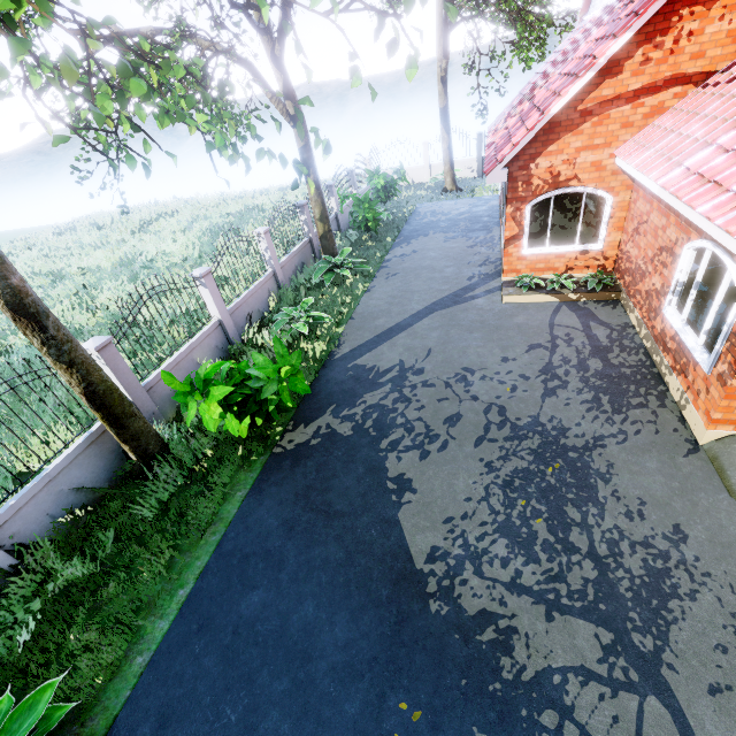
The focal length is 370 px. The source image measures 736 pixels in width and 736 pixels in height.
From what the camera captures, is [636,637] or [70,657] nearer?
[636,637]

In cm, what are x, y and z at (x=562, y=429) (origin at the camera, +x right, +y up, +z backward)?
(352, -111, -664)

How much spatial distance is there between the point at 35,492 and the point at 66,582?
5.08 ft

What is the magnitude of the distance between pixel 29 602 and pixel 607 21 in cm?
1695

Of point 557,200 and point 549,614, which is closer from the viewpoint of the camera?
point 549,614

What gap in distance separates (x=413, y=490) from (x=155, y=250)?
22.7 meters

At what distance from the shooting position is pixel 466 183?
22.6 metres

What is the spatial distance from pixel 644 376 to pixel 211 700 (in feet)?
28.9

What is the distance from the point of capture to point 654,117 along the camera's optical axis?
320 inches

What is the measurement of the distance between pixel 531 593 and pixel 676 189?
6373mm

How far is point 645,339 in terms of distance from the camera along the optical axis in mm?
8055

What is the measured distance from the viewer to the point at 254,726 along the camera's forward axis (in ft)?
13.4

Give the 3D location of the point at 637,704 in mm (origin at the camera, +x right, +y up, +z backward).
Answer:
(2737, -3413, -3734)

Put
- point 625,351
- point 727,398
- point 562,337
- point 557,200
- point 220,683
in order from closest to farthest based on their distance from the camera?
point 220,683 < point 727,398 < point 625,351 < point 562,337 < point 557,200

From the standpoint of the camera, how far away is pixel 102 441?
7133 millimetres

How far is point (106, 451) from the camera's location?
23.6 feet

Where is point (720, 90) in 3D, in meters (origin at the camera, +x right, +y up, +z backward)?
(6.65, 5.24, -6.94)

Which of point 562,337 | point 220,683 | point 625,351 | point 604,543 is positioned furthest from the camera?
point 562,337

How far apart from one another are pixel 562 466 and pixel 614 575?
67.4 inches

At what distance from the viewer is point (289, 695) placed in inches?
168

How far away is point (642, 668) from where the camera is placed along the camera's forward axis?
12.9ft

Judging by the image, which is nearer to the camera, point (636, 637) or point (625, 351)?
point (636, 637)

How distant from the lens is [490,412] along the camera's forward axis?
7281mm
